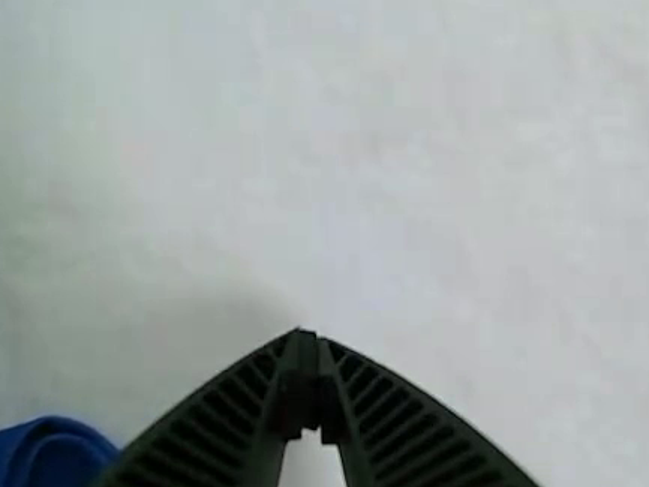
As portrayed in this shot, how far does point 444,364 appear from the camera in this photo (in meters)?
0.15

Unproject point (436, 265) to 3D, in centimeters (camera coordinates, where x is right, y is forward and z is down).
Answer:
(2.5, 14.8, 0.5)

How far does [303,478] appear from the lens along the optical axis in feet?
0.49

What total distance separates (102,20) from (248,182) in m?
0.05

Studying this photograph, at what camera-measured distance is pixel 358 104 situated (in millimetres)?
149

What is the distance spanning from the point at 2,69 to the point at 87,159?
2.8cm

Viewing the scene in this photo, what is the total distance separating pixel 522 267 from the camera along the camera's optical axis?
0.478 feet

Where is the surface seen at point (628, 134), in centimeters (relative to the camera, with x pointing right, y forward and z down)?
(6.5, 14.2, -2.3)

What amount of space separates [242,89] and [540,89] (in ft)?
0.21

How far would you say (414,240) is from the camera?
0.486 feet

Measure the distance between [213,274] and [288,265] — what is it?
0.02 m

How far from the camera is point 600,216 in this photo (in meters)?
0.14

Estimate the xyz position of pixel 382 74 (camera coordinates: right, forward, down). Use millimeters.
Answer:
(13, 148, -37)

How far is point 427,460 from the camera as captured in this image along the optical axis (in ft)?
0.29

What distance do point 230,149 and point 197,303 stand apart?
0.04 meters

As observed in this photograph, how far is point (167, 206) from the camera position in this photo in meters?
0.15

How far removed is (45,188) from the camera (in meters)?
0.16
